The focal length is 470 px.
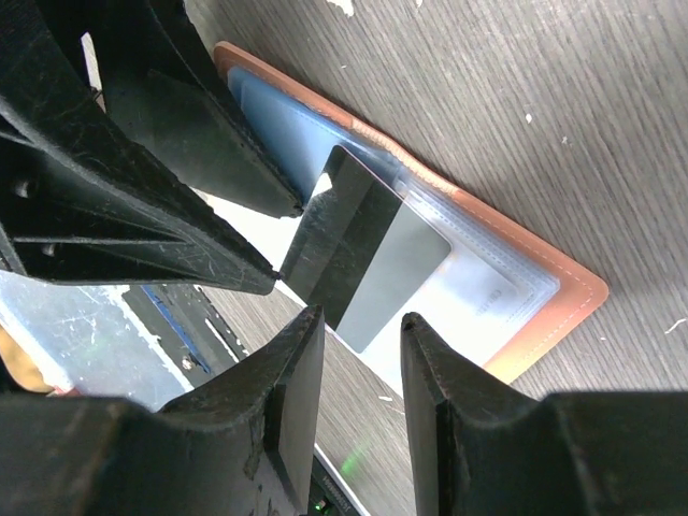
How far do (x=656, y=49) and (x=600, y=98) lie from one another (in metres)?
0.02

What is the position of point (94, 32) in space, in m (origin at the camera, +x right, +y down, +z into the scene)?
(-0.076, -0.069, 0.146)

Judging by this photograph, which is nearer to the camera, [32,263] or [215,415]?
[215,415]

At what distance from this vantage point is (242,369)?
0.10 m

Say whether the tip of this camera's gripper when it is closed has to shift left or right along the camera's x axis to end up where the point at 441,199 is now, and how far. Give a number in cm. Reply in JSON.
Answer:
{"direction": "right", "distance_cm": 2.7}

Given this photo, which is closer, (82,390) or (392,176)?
(392,176)

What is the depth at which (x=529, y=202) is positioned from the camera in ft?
0.46

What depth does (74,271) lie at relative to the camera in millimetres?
158

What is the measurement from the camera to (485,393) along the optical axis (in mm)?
79

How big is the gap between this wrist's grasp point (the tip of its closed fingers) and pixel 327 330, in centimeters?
9.3

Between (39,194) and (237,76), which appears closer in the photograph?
(39,194)

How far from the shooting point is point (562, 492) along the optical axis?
33mm

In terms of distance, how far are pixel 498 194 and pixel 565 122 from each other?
0.03 m

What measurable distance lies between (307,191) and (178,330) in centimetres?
20.7

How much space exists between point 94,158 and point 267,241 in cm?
10.4

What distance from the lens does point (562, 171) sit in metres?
0.13

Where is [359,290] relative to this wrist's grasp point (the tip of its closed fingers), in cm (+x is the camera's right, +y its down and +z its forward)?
(0.1, -0.6, 4.1)

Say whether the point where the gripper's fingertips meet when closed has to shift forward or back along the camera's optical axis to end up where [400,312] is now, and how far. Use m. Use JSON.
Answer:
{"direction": "forward", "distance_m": 0.033}

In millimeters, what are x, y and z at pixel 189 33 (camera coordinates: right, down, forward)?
(-49, -71, 151)

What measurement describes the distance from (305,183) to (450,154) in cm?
5.8

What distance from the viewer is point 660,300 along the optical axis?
0.436ft

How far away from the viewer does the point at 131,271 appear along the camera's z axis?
0.16m

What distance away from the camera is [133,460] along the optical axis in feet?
0.12

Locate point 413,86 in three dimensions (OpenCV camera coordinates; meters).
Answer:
(0.022, -0.053, 0.144)

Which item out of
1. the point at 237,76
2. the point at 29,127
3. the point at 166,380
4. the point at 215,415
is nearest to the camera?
the point at 215,415

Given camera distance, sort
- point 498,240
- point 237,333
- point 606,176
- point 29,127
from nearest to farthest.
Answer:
point 29,127, point 606,176, point 498,240, point 237,333

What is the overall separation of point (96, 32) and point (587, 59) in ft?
0.47
